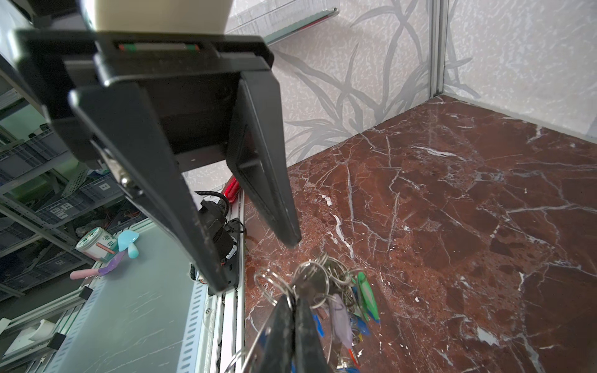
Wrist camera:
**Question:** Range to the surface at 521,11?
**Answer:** about 44.1 centimetres

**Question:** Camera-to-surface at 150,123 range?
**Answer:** about 7.6 centimetres

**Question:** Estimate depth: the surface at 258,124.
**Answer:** about 9.8 centimetres

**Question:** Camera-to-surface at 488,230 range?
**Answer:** about 34.5 centimetres

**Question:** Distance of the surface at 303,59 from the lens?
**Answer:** about 62.4 centimetres

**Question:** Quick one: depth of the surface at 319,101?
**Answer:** about 69.7 centimetres

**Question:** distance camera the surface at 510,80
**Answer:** about 50.9 centimetres

